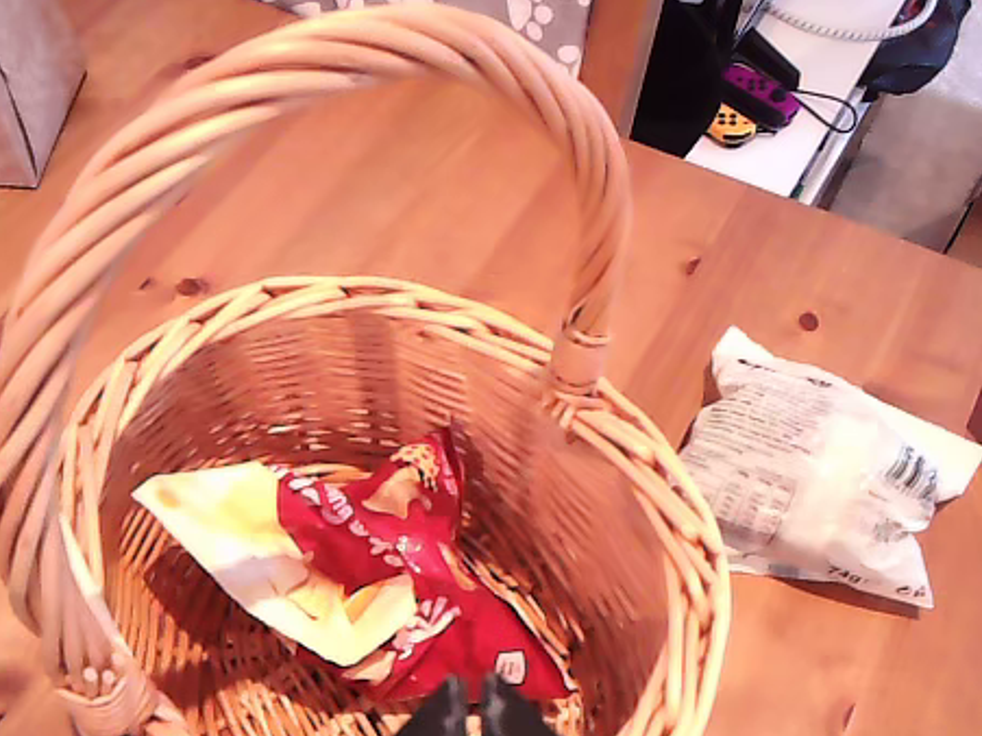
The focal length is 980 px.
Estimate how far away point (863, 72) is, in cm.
116.7
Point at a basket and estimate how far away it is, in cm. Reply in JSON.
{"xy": [686, 593], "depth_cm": 27.0}
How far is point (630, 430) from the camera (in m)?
0.30
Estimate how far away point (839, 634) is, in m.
0.39
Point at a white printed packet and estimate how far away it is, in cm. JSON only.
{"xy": [815, 482], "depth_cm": 37.1}
